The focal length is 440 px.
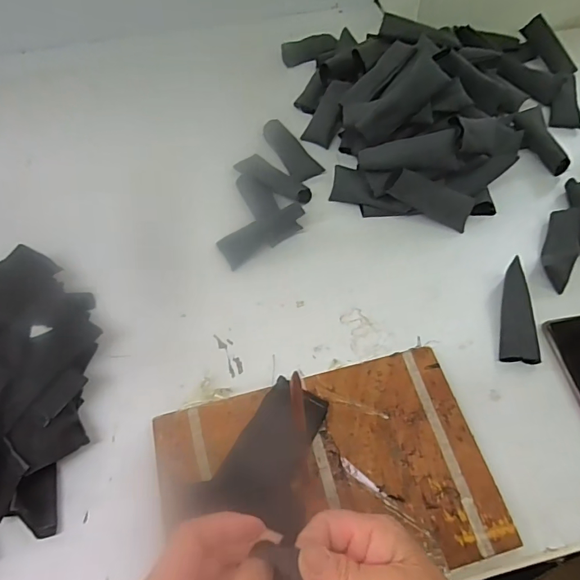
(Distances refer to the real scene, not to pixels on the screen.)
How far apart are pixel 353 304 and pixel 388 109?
8.97 inches

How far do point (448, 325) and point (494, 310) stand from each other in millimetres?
51

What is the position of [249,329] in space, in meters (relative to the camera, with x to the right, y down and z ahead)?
(-0.042, 0.041, 0.465)

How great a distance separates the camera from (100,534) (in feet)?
1.208

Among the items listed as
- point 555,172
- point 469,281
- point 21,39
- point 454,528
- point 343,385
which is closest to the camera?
point 454,528

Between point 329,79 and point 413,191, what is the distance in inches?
9.17

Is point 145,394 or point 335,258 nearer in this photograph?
point 145,394

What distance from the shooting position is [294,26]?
78.8 cm

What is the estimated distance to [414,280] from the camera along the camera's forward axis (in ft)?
1.613

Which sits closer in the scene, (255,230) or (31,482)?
(31,482)

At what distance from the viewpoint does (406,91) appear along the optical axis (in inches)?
19.43

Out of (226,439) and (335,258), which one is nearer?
(226,439)

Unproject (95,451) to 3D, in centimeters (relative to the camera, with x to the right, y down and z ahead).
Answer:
(-17.5, 14.5, 39.7)

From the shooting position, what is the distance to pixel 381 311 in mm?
471

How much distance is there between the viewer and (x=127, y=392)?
0.432 meters

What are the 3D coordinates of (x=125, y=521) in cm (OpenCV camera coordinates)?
(-14.0, 19.7, 37.6)

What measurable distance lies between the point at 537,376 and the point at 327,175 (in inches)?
13.26

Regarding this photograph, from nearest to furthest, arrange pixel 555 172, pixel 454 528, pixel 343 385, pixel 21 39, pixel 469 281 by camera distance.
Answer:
pixel 454 528 → pixel 343 385 → pixel 469 281 → pixel 555 172 → pixel 21 39

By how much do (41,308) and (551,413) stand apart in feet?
1.622

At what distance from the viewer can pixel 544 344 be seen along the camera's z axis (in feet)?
1.432

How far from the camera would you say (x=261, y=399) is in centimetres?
40.8

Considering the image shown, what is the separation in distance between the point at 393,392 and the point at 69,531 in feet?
0.987

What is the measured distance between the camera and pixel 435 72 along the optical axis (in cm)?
48.5
